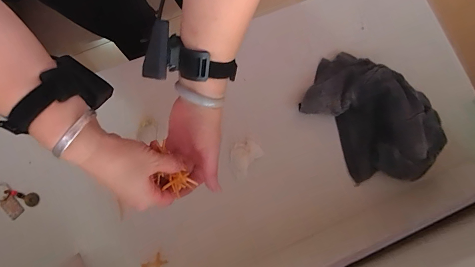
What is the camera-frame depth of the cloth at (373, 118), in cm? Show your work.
Edges: (322, 58), (417, 179)
True size parallel to the image plane ≈ 25.9 cm
Apparent size = √((417 - 322)² + (179 - 58)²) = 154 px
Focal length ≈ 310 px
Depth = focal length · true size / apparent size = 310 · 25.9 / 154 = 52.1 cm
